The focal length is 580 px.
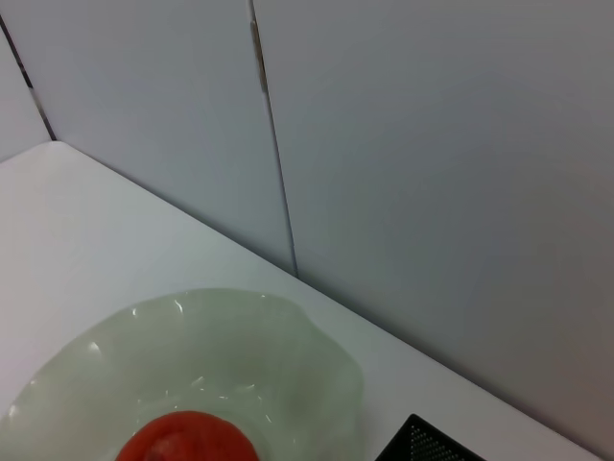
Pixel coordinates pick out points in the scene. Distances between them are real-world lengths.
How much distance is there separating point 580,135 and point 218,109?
0.268m

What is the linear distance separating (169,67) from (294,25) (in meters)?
0.154

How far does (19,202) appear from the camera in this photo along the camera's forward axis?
0.614 meters

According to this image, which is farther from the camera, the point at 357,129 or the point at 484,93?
the point at 357,129

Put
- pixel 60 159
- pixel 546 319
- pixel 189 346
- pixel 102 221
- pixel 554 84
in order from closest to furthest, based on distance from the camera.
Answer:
pixel 554 84
pixel 546 319
pixel 189 346
pixel 102 221
pixel 60 159

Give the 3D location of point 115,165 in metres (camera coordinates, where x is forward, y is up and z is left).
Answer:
(0.636, 0.072, 0.215)

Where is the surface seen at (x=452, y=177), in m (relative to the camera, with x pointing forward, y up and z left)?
(0.319, 0.030, -0.076)

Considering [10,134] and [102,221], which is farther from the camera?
[10,134]

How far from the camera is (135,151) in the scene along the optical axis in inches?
22.87

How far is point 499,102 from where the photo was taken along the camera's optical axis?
275mm

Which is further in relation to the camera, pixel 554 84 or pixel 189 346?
pixel 189 346

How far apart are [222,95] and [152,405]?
0.733 ft

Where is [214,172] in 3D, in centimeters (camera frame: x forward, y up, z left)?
(49.8, 5.1, 8.5)

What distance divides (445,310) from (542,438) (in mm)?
95

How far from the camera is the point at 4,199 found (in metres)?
0.622

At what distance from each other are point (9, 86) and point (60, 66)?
109 millimetres

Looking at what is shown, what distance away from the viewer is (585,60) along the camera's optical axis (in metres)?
0.237

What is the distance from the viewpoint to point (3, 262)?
0.541 meters

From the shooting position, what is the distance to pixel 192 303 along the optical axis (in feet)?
1.336

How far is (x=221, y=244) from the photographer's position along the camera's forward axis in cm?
52.8

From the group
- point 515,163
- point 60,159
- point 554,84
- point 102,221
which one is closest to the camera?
point 554,84

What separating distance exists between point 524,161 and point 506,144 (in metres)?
0.012

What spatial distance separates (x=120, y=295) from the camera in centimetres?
49.1
